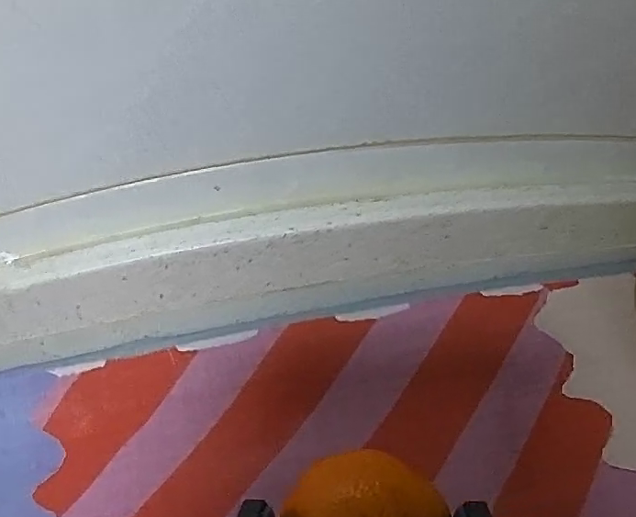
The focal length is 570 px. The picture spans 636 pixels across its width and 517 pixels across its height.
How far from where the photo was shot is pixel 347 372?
174 millimetres

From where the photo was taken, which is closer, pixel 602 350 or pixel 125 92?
pixel 125 92

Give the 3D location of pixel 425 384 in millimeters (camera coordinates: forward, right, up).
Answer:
(170, 33, -39)

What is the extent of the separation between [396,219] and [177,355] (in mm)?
83

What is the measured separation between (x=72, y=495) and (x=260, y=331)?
8.0 centimetres

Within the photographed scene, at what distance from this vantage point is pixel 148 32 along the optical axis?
14.6 centimetres

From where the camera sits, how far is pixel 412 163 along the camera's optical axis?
0.184 m

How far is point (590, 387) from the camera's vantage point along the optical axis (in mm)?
167

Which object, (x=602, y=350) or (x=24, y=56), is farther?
(x=602, y=350)

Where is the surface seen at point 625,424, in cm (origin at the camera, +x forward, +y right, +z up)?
(15.4, 9.7, -4.9)

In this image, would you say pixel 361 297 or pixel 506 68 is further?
pixel 361 297

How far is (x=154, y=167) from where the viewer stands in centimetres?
17.0

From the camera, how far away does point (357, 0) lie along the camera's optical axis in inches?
5.97

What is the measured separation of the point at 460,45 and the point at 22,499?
0.192 m

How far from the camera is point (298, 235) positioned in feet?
0.575

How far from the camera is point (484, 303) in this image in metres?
0.191

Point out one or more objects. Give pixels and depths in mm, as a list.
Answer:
- striped cloth (389, 393): 168 mm
